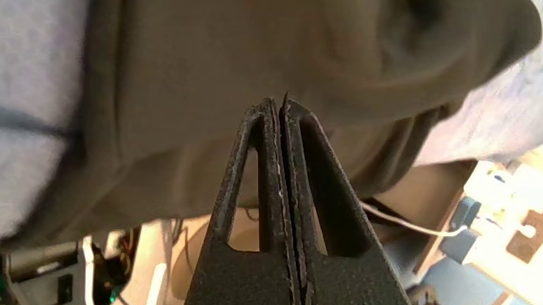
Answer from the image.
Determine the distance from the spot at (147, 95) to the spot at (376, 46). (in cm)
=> Roughly 16.2 centimeters
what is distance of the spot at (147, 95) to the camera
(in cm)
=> Roughly 22.1 centimeters
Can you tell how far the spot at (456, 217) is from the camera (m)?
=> Roughly 1.496 meters
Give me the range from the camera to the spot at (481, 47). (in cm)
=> Roughly 38.6 centimeters
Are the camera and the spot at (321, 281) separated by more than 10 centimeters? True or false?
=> False
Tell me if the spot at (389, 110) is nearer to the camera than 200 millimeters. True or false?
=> False
